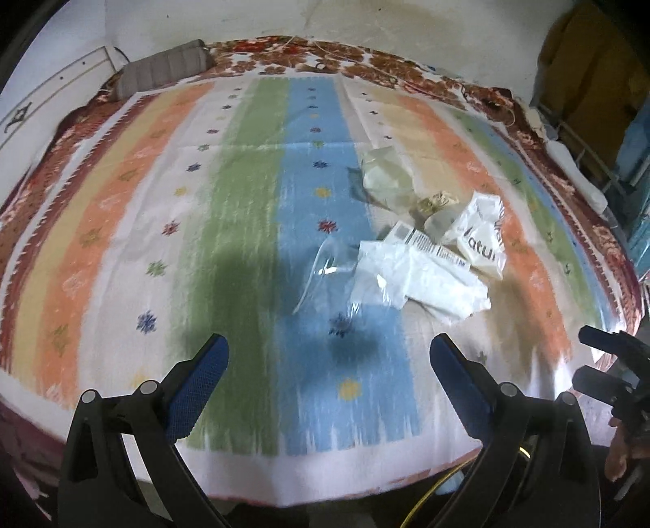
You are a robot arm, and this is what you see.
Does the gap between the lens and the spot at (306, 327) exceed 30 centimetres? no
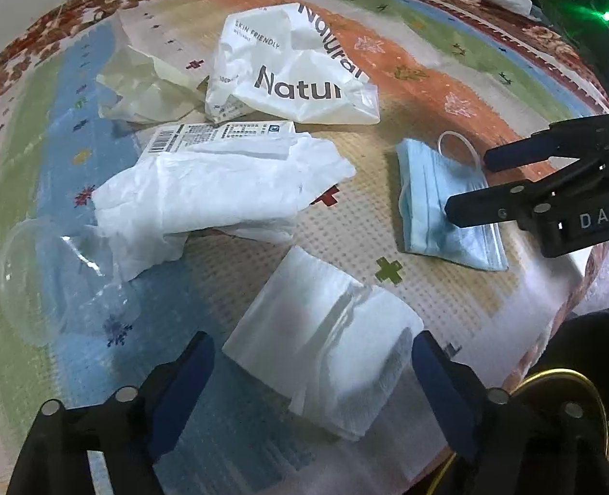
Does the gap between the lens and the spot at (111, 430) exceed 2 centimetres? yes
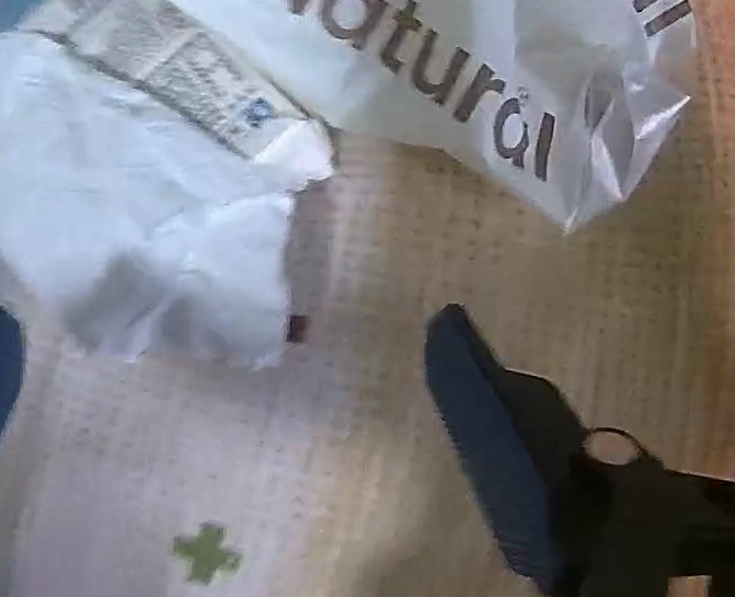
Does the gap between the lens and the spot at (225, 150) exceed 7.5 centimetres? yes
